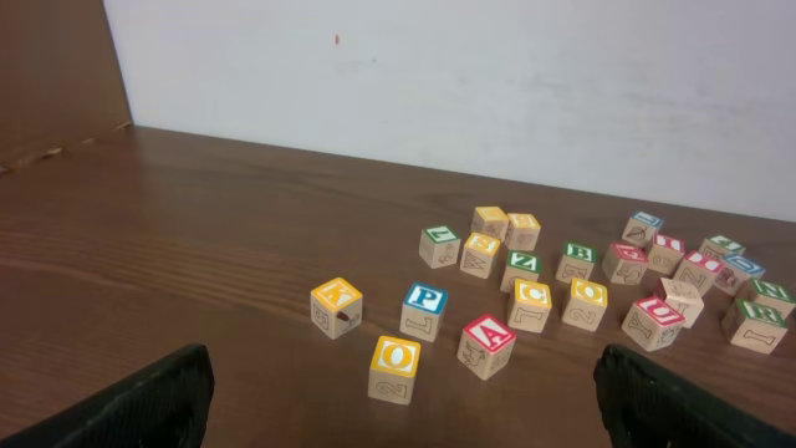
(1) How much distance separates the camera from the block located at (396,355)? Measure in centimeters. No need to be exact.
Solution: Somewhere near 27 centimeters.
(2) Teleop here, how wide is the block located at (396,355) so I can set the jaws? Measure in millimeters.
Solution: 30 millimeters
